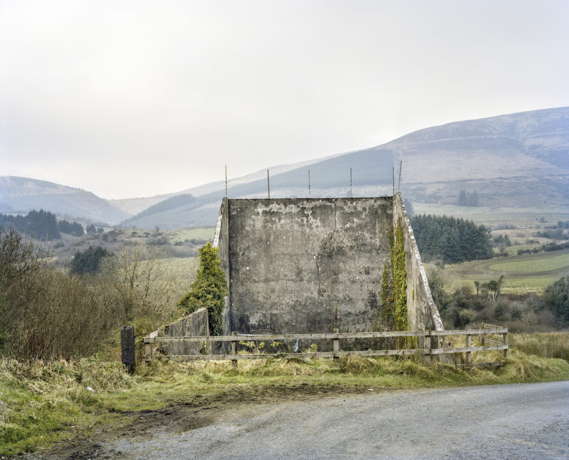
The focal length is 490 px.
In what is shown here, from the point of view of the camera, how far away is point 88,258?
232 feet

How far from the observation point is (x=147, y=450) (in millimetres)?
7309

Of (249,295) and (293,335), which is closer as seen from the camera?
(293,335)

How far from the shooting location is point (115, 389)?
10.3 m

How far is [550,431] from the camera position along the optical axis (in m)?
7.93

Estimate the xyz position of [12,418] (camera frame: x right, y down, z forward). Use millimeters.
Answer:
(-4329, 2993, 7805)

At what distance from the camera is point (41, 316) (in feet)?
51.8

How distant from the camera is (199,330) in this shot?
15.6m

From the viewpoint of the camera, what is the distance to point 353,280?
1953 centimetres

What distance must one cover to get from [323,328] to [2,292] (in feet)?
38.2

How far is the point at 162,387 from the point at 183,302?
640 cm

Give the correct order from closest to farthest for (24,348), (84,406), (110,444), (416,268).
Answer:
(110,444), (84,406), (24,348), (416,268)

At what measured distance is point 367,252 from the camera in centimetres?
1972

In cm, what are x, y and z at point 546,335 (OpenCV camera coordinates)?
(1364, 547, 2555)

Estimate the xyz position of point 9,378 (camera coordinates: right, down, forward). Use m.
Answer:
(-5.25, 2.83, 9.37)

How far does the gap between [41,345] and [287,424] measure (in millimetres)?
7015

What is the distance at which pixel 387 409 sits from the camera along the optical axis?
9289mm

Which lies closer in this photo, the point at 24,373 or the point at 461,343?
the point at 24,373

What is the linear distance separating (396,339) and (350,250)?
3.92 m

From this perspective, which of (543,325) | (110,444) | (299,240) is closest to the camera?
(110,444)

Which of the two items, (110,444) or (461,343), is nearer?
(110,444)

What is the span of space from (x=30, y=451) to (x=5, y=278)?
12.9 m

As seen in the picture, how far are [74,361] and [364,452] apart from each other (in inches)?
280
